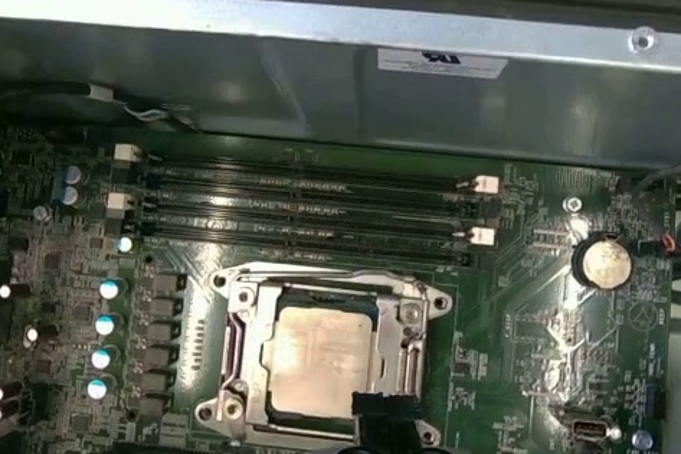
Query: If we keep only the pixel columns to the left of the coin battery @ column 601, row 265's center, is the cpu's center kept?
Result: Yes.
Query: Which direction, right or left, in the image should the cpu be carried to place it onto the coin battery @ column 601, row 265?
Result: Right.
